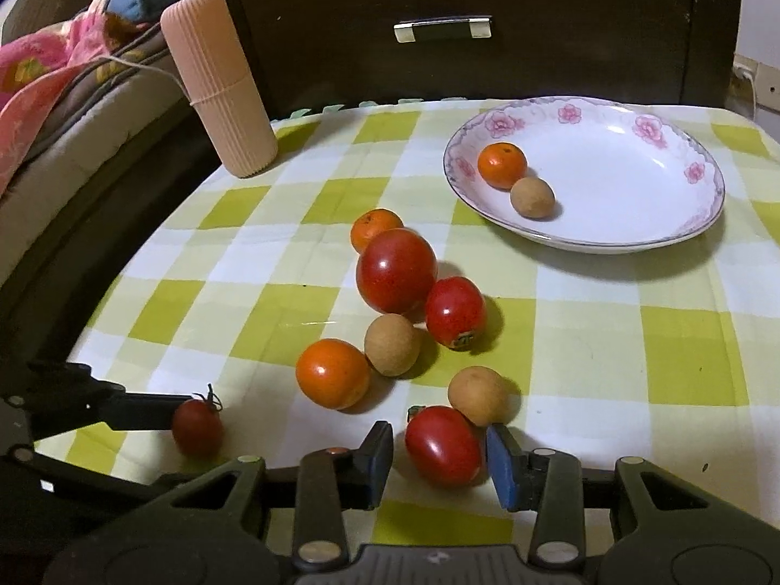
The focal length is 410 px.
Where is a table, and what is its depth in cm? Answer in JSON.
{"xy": [678, 341], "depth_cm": 17.7}
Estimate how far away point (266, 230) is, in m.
0.28
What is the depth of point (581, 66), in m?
0.29
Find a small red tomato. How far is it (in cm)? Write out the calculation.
Position in the image: (455, 311)
Edges: (455, 276), (455, 350)
Apparent span = 350 - 276 = 74 px
True span ≈ 3.5 cm
Distance = focal length * true span / apparent span = 410 * 3.5 / 74 = 19.4 cm
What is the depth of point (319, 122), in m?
0.37
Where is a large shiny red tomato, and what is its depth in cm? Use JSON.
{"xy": [396, 271], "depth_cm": 18.8}
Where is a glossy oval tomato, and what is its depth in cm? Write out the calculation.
Position in the image: (444, 444)
Edges: (444, 406), (444, 488)
Apparent span = 488 - 406 = 82 px
True span ≈ 3.2 cm
Distance = focal length * true span / apparent span = 410 * 3.2 / 82 = 16.0 cm
